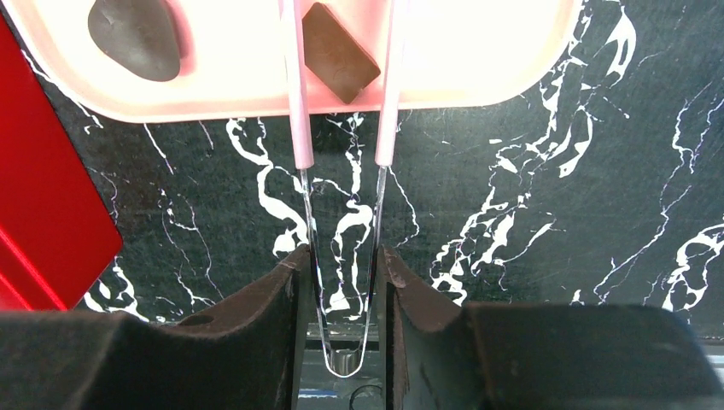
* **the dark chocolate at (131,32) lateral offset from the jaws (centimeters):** left: 8
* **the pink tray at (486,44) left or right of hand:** right
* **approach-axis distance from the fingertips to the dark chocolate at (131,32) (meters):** 0.06
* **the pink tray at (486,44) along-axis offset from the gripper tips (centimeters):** 7
